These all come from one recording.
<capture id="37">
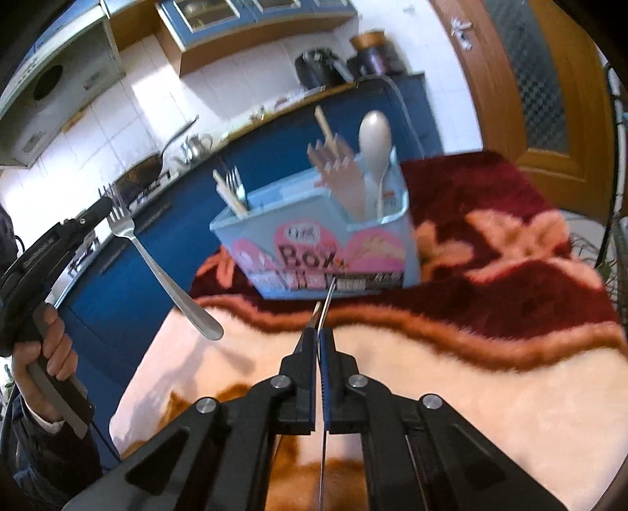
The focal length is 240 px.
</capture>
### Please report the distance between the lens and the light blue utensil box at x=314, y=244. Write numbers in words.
Eight inches

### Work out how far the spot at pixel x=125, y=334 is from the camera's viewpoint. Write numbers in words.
Twenty-six inches

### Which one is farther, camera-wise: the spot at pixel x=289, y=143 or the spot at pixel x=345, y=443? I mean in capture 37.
The spot at pixel x=289, y=143

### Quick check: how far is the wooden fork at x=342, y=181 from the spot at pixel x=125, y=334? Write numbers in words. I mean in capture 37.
Thirty-six inches

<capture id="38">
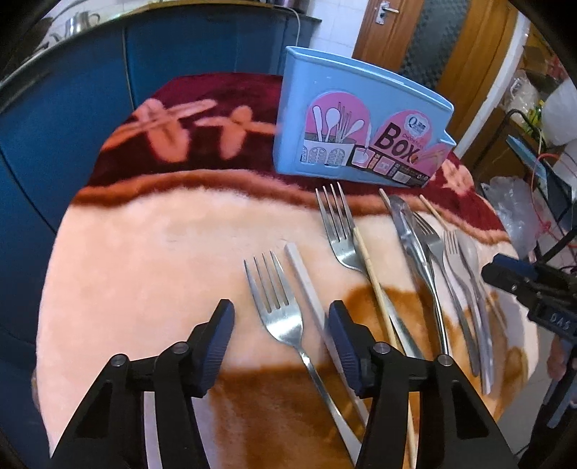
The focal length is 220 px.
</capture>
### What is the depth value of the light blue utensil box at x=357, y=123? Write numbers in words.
Six inches

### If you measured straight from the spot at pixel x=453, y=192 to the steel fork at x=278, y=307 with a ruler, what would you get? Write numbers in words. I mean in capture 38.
Eleven inches

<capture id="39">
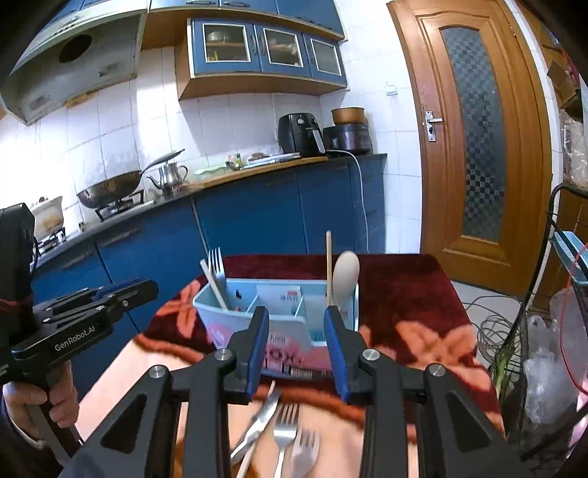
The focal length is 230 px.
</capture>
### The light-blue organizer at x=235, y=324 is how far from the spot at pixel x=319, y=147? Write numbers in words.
Forty-four inches

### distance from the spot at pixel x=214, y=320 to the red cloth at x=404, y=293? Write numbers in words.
Twelve inches

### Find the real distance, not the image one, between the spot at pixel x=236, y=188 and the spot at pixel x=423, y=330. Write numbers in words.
Thirty inches

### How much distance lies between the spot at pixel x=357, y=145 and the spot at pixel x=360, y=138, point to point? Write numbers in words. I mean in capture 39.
Two inches

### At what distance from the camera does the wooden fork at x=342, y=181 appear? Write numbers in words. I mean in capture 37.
Six inches

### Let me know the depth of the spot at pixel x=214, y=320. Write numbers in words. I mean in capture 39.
Ten inches

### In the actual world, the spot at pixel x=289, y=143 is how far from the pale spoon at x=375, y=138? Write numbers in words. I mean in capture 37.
Twenty-eight inches

